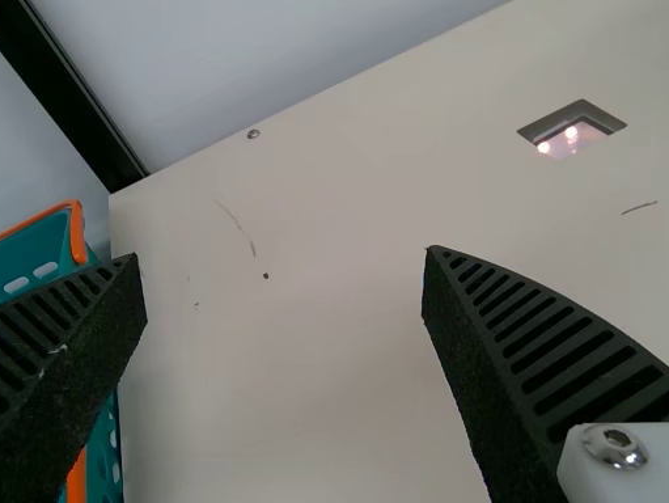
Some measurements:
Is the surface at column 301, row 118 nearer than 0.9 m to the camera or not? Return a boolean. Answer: true
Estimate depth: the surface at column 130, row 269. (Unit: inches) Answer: 4.9
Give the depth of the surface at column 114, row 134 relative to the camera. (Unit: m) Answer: 0.520
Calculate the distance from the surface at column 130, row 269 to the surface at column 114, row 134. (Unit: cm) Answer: 45.0
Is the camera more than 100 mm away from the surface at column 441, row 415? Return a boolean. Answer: true
